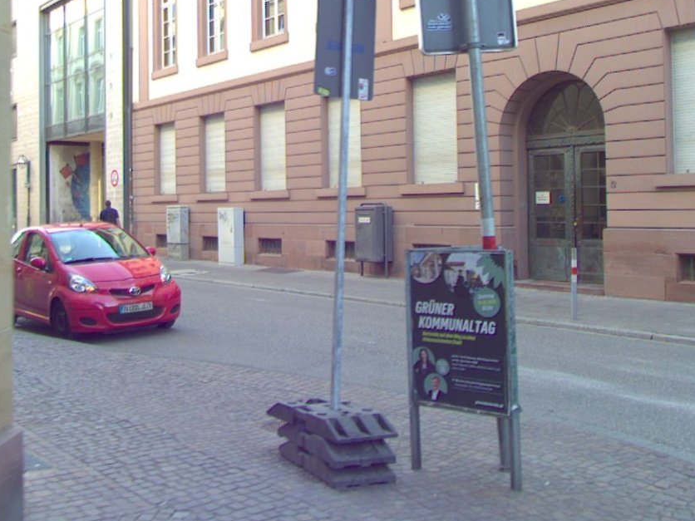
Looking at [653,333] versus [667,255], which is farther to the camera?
[667,255]

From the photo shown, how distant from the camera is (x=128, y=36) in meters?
26.7

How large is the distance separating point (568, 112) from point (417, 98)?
297cm

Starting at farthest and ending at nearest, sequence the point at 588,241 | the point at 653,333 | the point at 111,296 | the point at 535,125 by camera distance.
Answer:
the point at 535,125, the point at 588,241, the point at 653,333, the point at 111,296

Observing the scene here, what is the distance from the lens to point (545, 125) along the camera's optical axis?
16.7 m

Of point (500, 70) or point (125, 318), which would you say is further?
point (500, 70)

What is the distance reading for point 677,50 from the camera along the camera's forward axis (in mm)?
13302

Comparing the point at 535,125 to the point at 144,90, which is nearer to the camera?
the point at 535,125

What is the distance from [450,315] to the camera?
12.4m

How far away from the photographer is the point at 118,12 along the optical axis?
88.0 feet

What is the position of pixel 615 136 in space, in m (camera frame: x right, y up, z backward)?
(4.25, 1.95, -13.91)

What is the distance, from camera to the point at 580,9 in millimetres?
14221

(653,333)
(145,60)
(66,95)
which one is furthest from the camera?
(66,95)

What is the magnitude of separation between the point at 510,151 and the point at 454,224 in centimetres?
175

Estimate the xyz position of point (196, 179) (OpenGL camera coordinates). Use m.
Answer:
(-4.40, 2.25, -23.46)

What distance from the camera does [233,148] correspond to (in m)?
22.0

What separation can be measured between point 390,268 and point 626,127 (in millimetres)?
5604

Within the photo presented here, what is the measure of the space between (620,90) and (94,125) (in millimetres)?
20642

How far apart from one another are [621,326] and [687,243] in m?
2.67

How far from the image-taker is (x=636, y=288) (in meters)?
13.8

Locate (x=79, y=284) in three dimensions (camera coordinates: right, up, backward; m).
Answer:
(-3.37, -0.30, -10.08)

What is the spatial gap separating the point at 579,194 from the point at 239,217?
30.7 ft

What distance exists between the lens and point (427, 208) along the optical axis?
1702 cm
